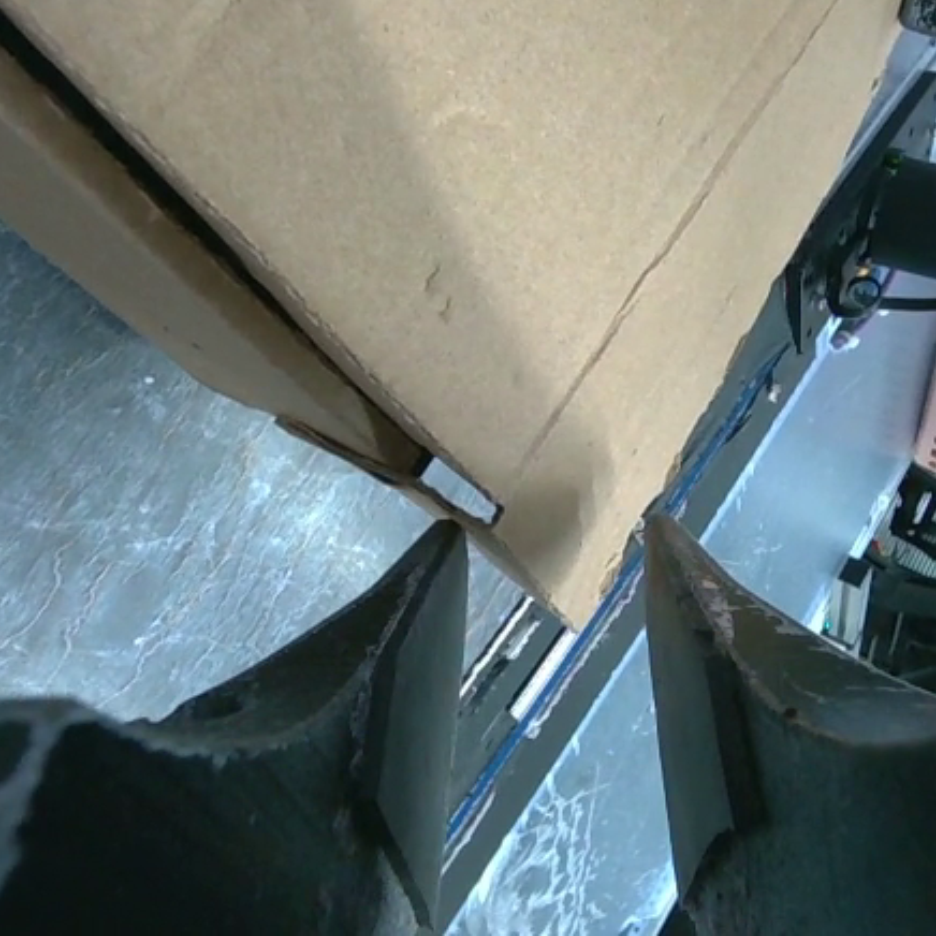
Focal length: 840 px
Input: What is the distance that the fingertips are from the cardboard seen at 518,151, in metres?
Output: 0.068m from the fingertips.
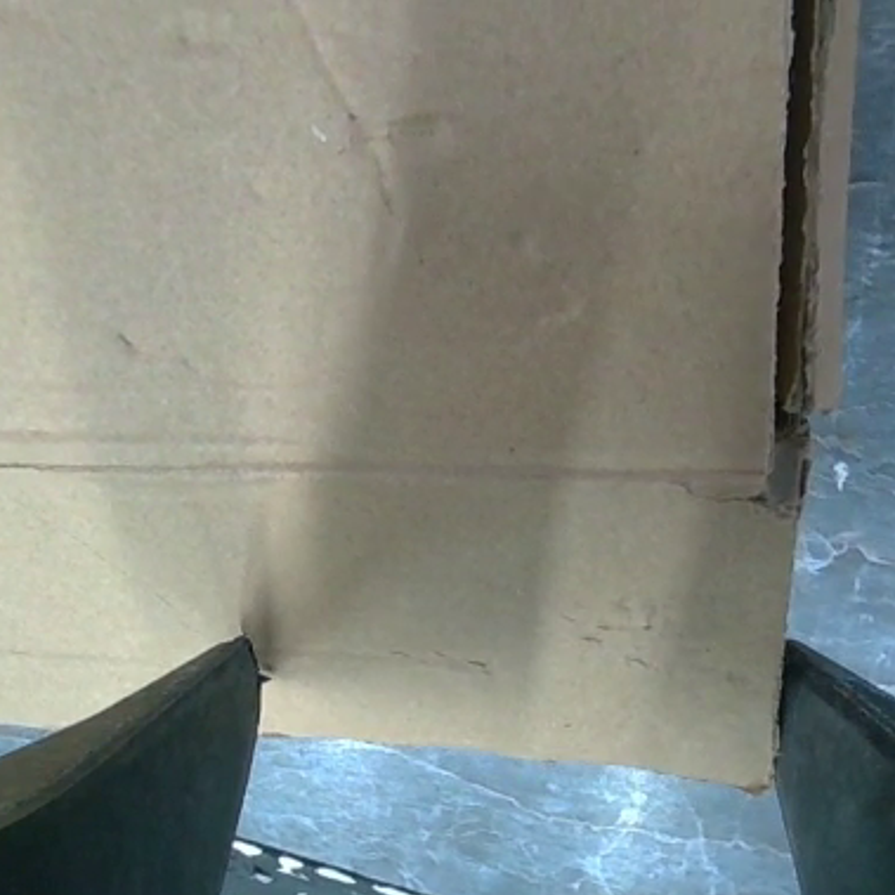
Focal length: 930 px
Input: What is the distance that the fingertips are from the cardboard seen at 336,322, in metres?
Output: 0.062m from the fingertips.
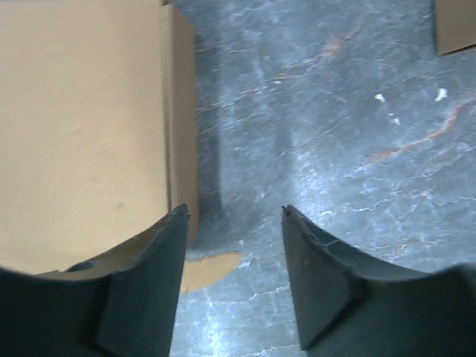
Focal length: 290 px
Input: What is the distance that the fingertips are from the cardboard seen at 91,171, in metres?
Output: 0.128m from the fingertips.
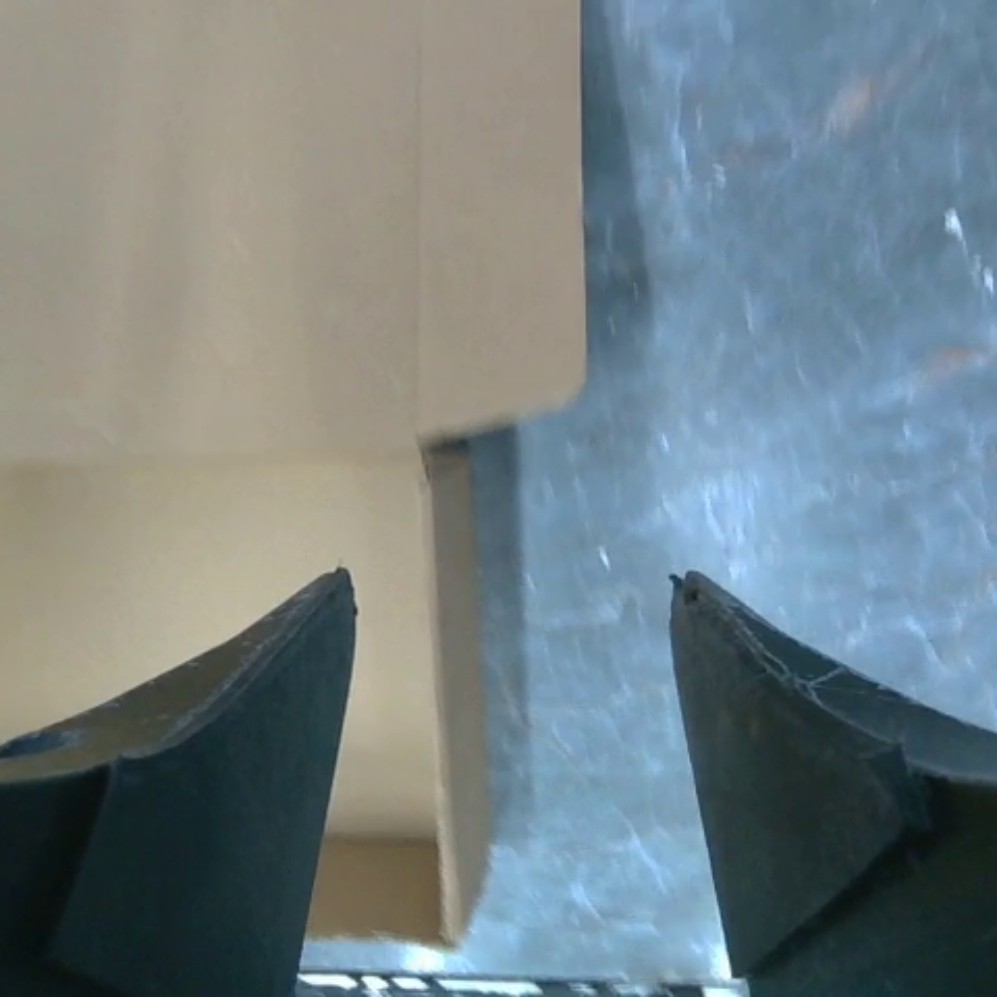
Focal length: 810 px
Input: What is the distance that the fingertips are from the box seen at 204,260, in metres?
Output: 0.245m from the fingertips.
